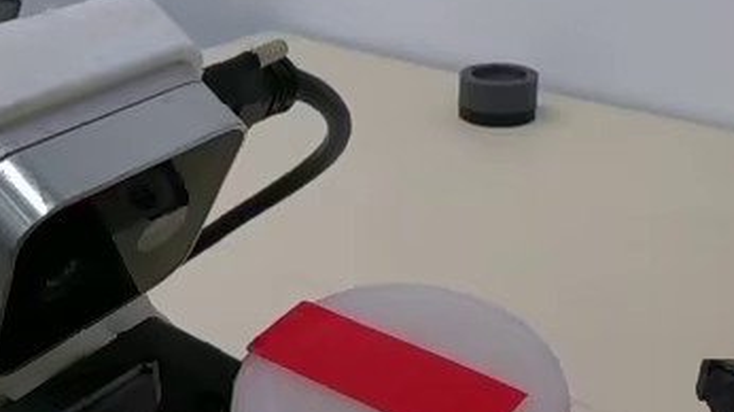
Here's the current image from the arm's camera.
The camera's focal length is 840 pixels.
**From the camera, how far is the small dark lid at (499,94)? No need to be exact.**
25 inches.

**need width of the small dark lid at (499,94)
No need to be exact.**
2 inches.

